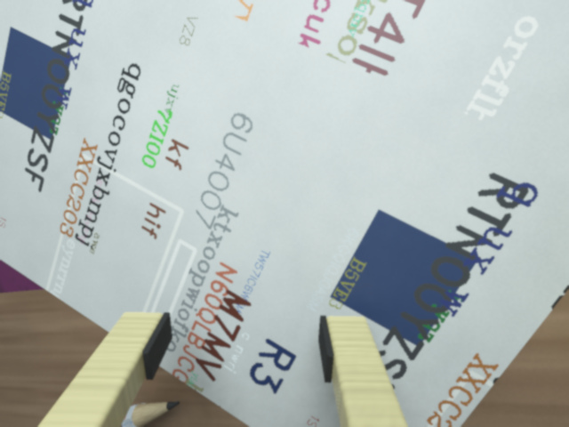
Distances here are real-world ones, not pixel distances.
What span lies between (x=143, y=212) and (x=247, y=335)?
0.063 m

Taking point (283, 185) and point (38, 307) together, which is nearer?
point (283, 185)

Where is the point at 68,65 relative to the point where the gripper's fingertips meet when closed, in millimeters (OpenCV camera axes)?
(-72, -94, 20)

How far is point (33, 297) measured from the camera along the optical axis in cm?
14.8

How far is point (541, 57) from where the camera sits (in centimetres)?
8.3

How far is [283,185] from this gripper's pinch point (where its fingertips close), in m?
0.048

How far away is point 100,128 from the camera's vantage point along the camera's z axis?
123mm

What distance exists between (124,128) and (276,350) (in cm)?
10.2

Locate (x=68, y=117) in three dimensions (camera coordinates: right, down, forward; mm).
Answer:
(-86, -38, 126)

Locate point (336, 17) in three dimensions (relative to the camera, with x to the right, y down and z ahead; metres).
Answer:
(0.016, -0.059, 0.095)

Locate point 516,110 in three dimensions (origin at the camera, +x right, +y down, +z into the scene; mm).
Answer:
(64, -28, 86)

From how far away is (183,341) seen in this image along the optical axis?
0.421ft

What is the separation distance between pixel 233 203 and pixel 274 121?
3.2 centimetres

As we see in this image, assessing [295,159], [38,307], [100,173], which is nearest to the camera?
[295,159]

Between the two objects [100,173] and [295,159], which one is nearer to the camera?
[295,159]

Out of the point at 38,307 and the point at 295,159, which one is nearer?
the point at 295,159

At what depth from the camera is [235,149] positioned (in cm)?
11.0

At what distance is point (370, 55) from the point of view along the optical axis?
9.4 cm

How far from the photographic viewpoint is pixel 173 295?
0.414ft

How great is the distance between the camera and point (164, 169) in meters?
0.118

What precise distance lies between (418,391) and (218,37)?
0.447ft

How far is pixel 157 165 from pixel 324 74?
0.225 feet

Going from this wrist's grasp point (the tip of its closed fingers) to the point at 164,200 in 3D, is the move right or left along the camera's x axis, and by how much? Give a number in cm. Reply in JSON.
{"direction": "left", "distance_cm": 3.3}

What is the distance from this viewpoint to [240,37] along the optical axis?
103 mm

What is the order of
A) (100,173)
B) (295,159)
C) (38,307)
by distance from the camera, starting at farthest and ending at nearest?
(38,307) > (100,173) > (295,159)

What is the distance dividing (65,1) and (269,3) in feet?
0.267
